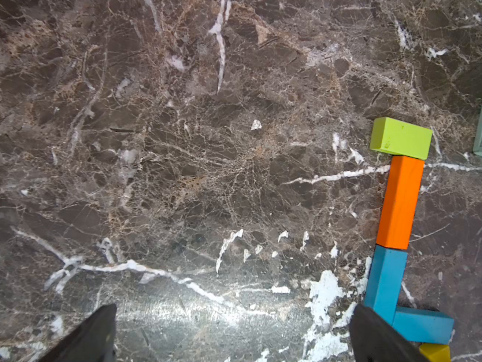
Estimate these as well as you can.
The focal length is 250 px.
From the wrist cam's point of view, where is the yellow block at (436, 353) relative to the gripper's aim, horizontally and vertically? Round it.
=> Right by 0.23 meters and down by 0.21 meters
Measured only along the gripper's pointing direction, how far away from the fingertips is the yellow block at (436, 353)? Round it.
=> 0.11 meters
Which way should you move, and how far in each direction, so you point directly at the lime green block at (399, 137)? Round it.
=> Right by 0.17 meters and up by 0.01 meters
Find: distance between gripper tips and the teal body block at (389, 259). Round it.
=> 0.23 meters
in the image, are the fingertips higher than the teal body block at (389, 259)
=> No
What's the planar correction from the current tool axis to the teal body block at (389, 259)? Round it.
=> Right by 0.16 meters and down by 0.10 meters
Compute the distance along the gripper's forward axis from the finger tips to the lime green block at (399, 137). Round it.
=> 0.18 meters
